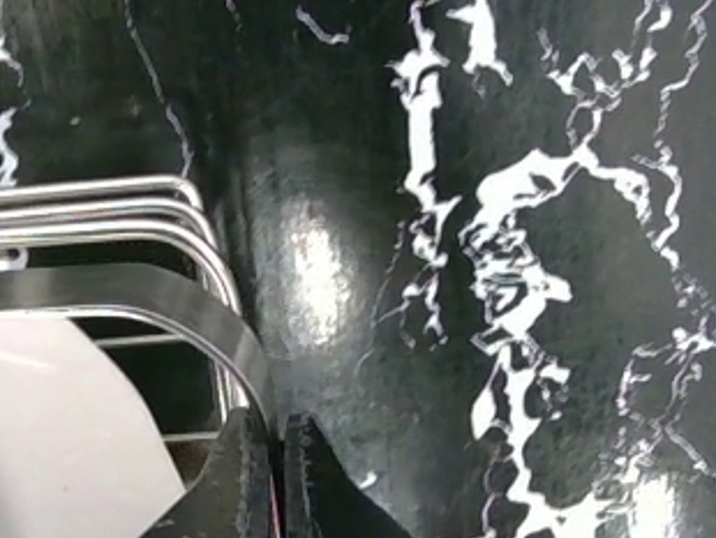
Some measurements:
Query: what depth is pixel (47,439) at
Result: 14.9 cm.
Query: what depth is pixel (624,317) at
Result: 25.1 cm.
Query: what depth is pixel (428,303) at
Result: 24.5 cm.
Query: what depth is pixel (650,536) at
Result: 28.4 cm.
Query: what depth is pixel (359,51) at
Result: 21.7 cm.
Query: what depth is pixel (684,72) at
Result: 22.5 cm.
